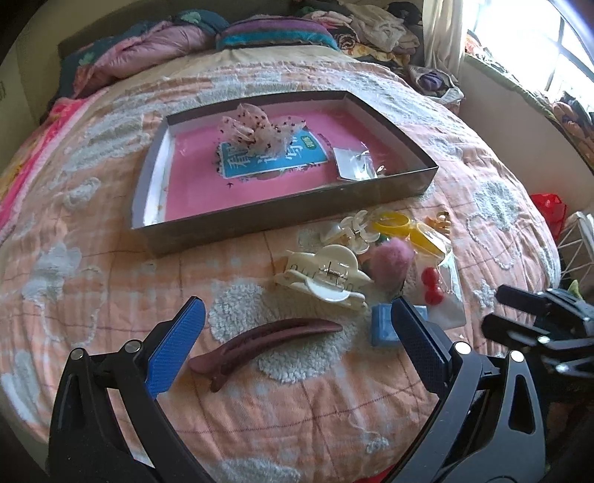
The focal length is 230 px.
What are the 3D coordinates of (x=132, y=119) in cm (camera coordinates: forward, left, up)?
(33.7, 34.0, 24.4)

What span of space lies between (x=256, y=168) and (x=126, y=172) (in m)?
0.192

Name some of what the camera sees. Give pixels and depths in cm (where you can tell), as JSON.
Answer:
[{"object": "maroon hair clip", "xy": [267, 342], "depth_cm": 13.2}, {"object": "shallow box", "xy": [260, 219], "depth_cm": 18.3}, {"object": "bed", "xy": [93, 242]}]

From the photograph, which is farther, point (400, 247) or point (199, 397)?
point (400, 247)

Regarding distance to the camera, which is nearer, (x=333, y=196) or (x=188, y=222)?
(x=188, y=222)

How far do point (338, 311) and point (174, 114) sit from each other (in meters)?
0.340

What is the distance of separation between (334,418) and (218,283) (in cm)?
13.5

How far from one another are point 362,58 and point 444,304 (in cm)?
172.1

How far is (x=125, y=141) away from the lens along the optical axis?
0.960 feet

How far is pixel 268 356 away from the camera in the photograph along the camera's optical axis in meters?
0.144

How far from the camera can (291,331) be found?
140mm

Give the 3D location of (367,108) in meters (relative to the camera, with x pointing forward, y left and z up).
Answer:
(0.297, -0.108, 0.195)

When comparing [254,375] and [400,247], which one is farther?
[400,247]

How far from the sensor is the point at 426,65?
3.796 ft

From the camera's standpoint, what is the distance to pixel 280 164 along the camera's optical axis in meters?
0.247

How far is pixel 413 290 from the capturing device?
16.9 centimetres

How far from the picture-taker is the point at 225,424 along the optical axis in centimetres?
11.4

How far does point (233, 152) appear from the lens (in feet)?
0.851
